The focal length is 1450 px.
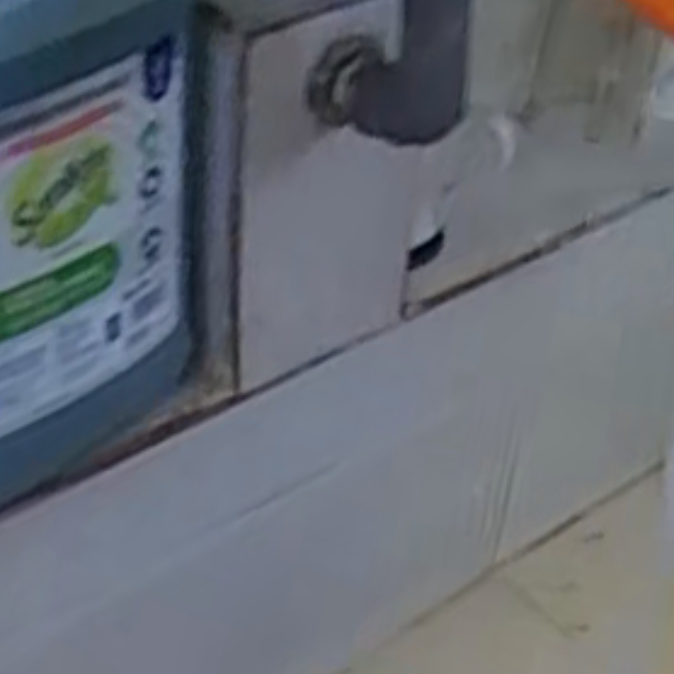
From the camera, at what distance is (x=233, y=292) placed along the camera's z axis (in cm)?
67.2

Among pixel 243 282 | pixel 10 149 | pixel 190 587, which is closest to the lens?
pixel 10 149

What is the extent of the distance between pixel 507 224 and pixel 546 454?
0.682 feet

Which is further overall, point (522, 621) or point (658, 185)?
point (522, 621)

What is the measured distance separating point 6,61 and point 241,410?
0.904 ft

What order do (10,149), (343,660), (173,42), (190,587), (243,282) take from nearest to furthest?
(10,149)
(173,42)
(243,282)
(190,587)
(343,660)

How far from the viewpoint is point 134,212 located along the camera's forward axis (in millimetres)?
574

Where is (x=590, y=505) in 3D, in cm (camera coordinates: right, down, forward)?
(18.0, 12.0, 103.1)

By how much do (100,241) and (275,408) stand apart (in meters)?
0.19

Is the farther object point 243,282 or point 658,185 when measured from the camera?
point 658,185

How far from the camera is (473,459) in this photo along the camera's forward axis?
36.16 inches

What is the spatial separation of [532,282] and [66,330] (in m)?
0.31

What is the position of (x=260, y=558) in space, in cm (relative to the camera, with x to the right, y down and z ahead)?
(-4.4, 12.8, 83.5)

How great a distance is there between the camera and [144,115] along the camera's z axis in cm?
55.2

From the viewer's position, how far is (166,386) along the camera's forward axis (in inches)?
26.39

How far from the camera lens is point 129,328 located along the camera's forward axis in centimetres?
60.6

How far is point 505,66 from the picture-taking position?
2.895ft

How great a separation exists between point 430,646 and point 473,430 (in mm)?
151

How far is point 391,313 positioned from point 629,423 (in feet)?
1.05

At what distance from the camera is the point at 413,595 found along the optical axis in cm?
96.6

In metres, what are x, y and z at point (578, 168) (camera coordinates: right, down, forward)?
(0.137, -0.096, 0.823)

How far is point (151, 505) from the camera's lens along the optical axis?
723 millimetres
